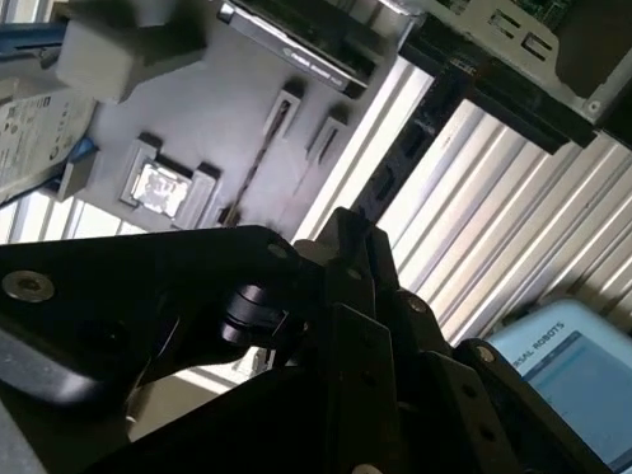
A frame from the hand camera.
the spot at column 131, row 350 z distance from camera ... 2.8 in
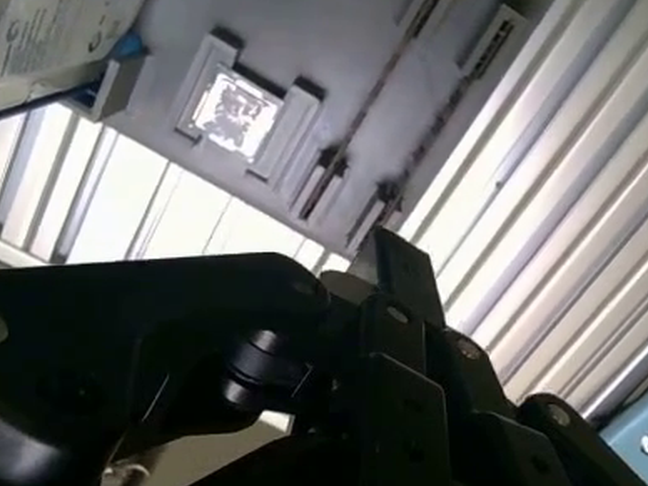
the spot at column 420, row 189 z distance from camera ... 14.3 in
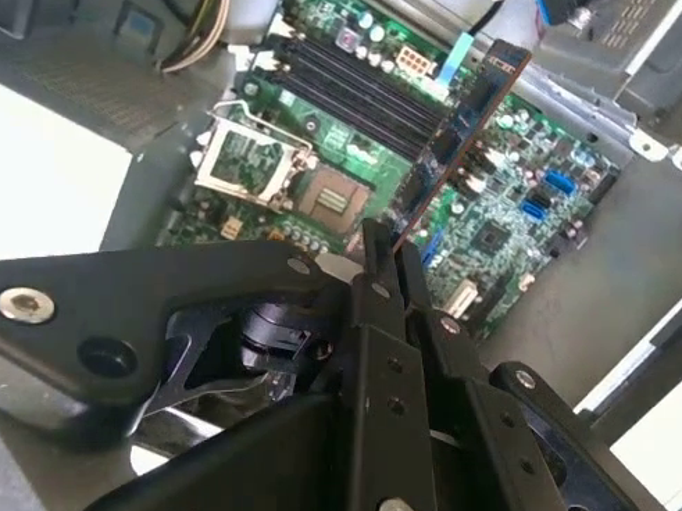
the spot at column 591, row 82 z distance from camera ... 9.7 in
